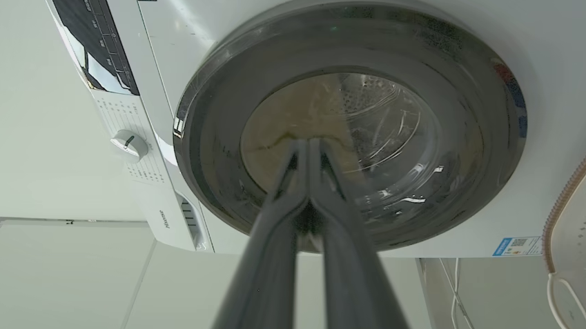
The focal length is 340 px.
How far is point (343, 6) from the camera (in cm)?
33.7
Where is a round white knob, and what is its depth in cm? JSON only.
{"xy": [130, 145], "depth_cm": 52.4}
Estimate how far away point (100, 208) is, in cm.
144.0
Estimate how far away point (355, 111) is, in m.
0.516
